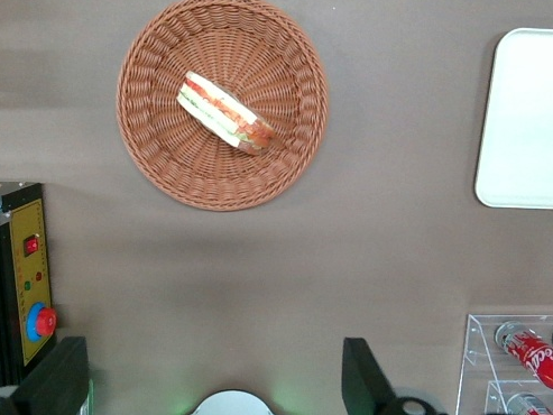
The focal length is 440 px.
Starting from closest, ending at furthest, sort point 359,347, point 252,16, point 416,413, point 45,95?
1. point 416,413
2. point 359,347
3. point 252,16
4. point 45,95

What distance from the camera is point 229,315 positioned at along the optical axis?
0.725m

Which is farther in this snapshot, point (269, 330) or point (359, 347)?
point (269, 330)

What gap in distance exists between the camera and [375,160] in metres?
0.683

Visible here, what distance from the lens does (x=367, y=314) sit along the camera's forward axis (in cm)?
73.9

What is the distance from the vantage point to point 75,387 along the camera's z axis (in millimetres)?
136

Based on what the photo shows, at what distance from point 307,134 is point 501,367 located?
53.3cm

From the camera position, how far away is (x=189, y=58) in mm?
624

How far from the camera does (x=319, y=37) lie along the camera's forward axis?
0.638 m

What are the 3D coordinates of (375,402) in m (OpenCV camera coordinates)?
(0.025, 0.050, 0.114)

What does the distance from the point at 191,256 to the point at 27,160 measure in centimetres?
29.4

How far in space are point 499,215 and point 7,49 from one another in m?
0.797

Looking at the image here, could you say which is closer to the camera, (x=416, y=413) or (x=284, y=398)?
(x=416, y=413)

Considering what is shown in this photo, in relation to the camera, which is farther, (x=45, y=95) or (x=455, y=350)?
(x=455, y=350)

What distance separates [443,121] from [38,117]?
0.616m

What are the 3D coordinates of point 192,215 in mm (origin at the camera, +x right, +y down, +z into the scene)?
(-134, 13, 684)

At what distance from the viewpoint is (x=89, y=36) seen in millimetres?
616

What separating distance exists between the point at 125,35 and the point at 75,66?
3.45 inches

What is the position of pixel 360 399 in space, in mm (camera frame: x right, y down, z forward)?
(24, 55, 125)

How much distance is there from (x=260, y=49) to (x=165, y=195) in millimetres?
263

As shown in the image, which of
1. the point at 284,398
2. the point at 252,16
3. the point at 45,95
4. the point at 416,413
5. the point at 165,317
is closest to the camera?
the point at 416,413

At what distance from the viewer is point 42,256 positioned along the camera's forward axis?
65.1 cm

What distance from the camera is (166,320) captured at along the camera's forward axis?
0.720 metres
